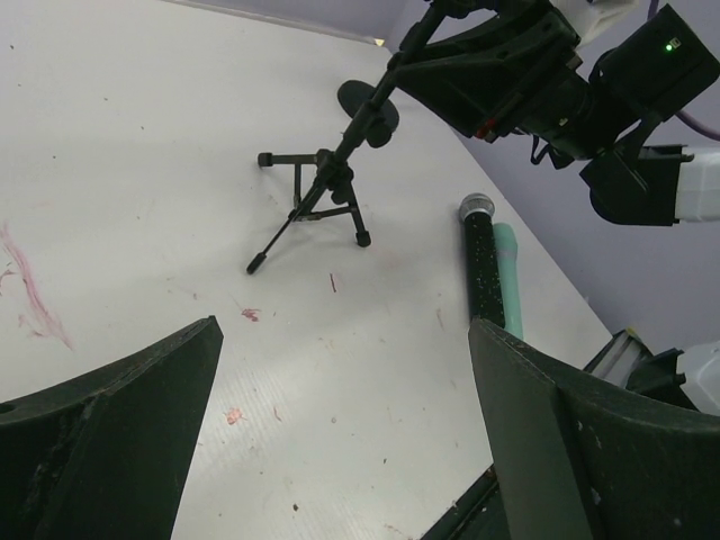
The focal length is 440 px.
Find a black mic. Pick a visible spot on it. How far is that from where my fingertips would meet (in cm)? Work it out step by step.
Where the fingertips would meet: pixel (344, 330), depth ≈ 14.9 cm
Black mic: pixel (476, 207), depth ≈ 63.9 cm
Ahead = object depth - fingertip depth = 63.9 - 14.9 = 49.0 cm
Right of the fingertips ≈ 17.1 cm
Down from the fingertips ≈ -11.7 cm
Straight-line distance = sqrt(ahead^2 + right^2 + down^2) = sqrt(49.0^2 + 17.1^2 + (-11.7)^2) = 53.2 cm
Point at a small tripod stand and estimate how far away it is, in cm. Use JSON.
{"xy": [333, 177], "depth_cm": 41.1}
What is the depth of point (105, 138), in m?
0.416
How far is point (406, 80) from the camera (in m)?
0.332
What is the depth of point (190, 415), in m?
0.125
